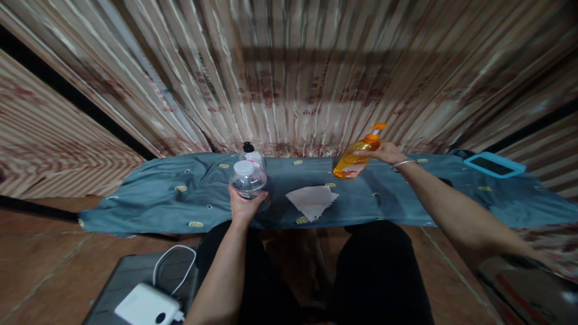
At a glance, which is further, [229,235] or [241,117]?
[241,117]

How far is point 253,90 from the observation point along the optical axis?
749 mm

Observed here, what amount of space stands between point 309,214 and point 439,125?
1.234m

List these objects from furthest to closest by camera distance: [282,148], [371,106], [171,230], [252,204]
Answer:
[282,148], [371,106], [171,230], [252,204]

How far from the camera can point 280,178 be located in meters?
0.561

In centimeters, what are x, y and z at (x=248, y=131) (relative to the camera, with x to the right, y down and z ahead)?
(-25.7, -33.1, 102.6)

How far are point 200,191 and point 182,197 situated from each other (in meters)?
0.055

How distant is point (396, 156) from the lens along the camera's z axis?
356 millimetres

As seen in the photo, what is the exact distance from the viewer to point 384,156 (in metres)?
0.367

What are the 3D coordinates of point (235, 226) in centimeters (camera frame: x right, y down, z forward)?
(-10.4, 17.1, 30.9)

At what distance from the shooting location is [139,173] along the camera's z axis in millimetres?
525

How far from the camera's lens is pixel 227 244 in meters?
0.288

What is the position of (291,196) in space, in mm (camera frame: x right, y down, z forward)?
(25, 137, 484)

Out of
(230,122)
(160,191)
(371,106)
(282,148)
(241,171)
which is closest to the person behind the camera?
(241,171)

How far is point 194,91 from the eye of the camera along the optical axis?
0.751 meters

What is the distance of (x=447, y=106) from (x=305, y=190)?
115.1 centimetres

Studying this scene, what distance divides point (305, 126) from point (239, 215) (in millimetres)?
857

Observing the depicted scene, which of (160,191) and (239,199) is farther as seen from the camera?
(160,191)

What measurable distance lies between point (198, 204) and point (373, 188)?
595 millimetres

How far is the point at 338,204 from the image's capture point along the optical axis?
462 mm

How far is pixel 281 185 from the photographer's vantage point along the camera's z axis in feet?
1.728

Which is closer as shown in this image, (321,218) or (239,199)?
(239,199)

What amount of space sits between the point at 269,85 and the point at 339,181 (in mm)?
706
